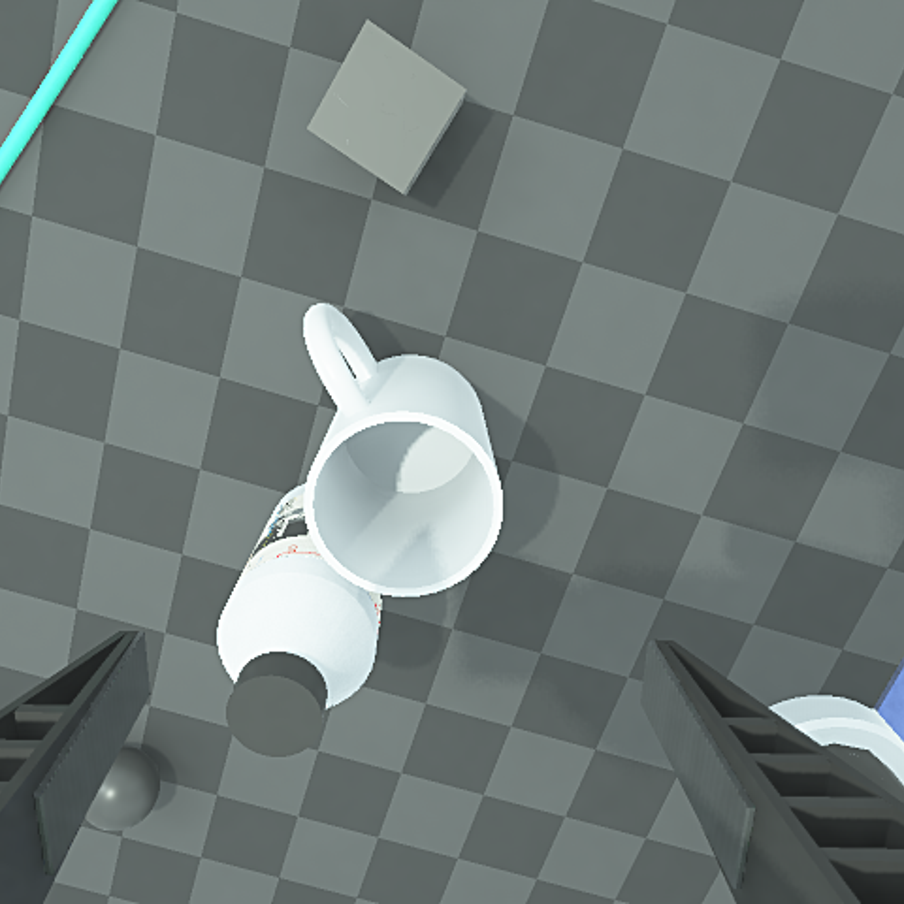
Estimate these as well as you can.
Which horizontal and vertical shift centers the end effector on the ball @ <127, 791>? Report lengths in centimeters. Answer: left by 13.3 centimeters, then down by 19.2 centimeters
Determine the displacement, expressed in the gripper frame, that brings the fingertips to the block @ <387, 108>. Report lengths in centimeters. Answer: left by 0.4 centimeters, then up by 11.4 centimeters, then forward by 16.9 centimeters
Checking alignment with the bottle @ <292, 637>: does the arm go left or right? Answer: left
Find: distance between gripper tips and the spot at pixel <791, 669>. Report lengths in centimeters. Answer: approximately 31.3 centimeters
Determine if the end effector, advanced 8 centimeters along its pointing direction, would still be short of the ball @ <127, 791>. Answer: yes
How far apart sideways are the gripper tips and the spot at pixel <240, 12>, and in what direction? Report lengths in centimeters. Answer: left by 6.2 centimeters
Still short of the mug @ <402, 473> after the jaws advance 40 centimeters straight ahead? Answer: no
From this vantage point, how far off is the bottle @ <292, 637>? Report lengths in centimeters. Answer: approximately 24.6 centimeters
